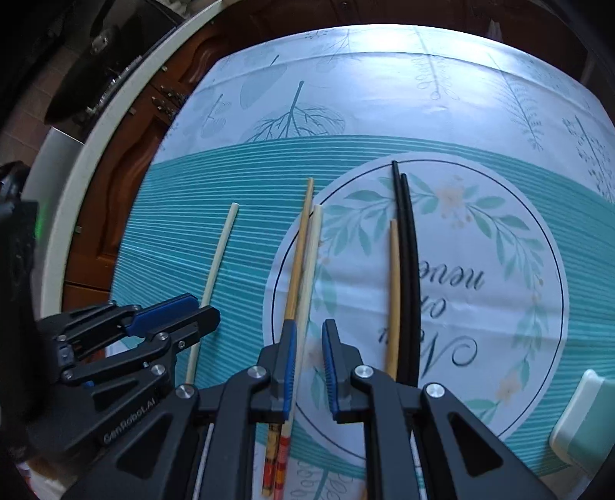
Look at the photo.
**Which of the spot at pixel x=163, y=249 and the spot at pixel x=308, y=192 is the camera farther from?**
The spot at pixel x=163, y=249

**I need to know if the spot at pixel x=314, y=233 is closer than 30 cm to the camera. Yes or no?**
Yes

**How far is the spot at pixel x=387, y=238 away from the spot at pixel x=215, y=295 in cm?**
Approx. 12.6 cm

**What distance is there between the spot at pixel x=179, y=187 and the spot at pixel x=121, y=345 in cm?**
Approx. 20.2 cm

**Which of the two, the spot at pixel x=387, y=238 or the spot at pixel x=121, y=345, is further from the camera?**
The spot at pixel x=121, y=345

**I want to know how far the spot at pixel x=179, y=187 is from the camera. Answer in cm.**
Approx. 21.3 cm

